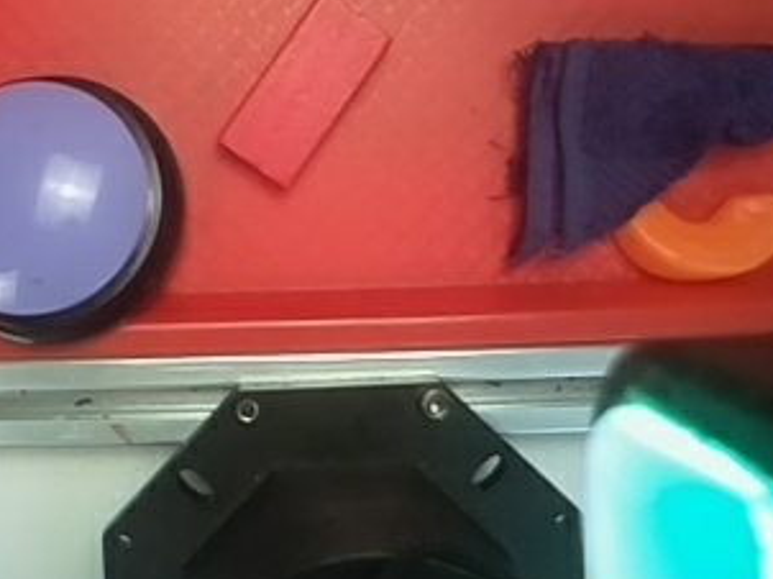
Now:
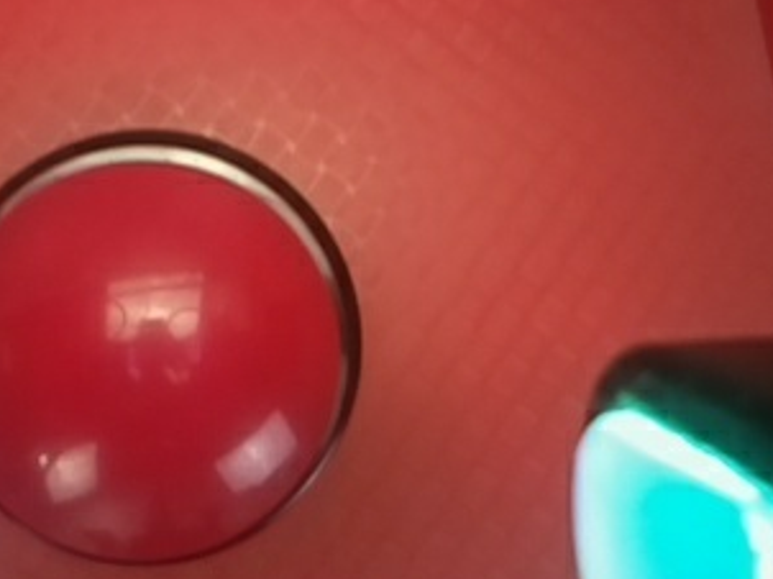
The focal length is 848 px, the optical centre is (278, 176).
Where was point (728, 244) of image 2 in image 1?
out of view
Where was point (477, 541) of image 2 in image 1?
out of view
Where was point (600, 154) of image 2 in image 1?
out of view
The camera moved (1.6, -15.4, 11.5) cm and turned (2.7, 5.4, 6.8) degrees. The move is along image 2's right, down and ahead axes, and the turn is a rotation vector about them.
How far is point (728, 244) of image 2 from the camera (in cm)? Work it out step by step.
In image 1: out of view, so can't triangulate
Depth by eye ≈ 19.3 cm
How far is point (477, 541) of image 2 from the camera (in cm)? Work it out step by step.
In image 1: out of view, so can't triangulate
Depth by eye ≈ 18.2 cm
